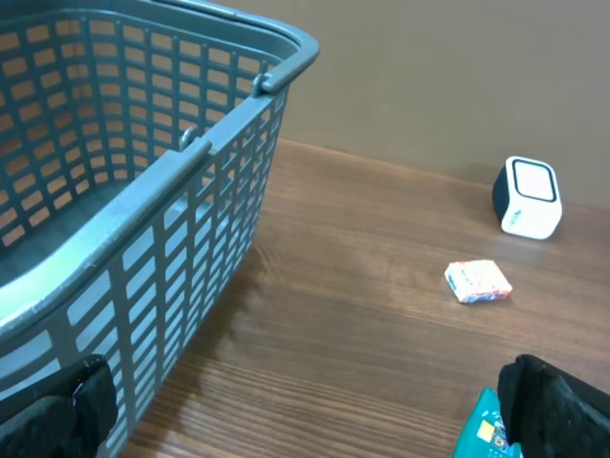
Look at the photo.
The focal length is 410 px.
1. What's the depth to the spot at (118, 276)?
0.207 meters
2. Tell me how far into the scene the spot at (464, 22) sits, measured from the camera.
0.637 meters
3. So how far away from us is the spot at (6, 208) in this picture?
0.432 meters
4. How far from the camera would you say the spot at (333, 276) is?
0.550 meters
